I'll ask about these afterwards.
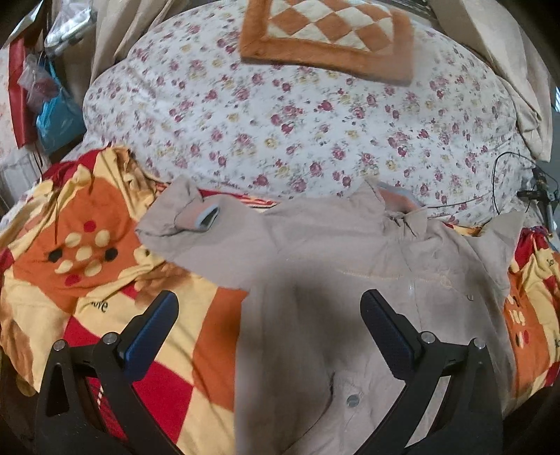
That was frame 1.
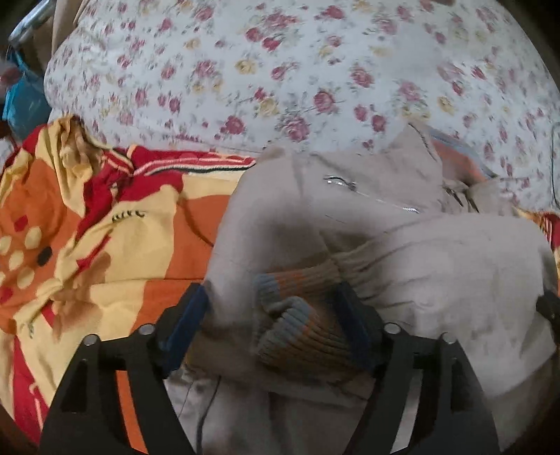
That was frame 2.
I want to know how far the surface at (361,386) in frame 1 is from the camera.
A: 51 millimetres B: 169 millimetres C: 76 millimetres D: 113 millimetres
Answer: B
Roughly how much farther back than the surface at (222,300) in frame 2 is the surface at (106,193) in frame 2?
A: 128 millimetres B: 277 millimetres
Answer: A
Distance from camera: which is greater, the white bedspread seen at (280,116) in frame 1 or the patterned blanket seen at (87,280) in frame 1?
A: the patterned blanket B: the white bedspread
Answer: B
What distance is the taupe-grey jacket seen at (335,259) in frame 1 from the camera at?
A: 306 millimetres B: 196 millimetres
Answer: A
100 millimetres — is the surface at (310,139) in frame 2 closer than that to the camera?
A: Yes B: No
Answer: B
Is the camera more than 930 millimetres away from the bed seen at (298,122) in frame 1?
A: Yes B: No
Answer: B
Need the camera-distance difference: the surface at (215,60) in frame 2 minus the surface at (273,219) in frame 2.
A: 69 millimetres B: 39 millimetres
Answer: A
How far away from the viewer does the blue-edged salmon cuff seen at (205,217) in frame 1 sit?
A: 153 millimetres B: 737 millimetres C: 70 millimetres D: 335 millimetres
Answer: D
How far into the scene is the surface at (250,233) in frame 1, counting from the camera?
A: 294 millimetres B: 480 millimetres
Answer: A
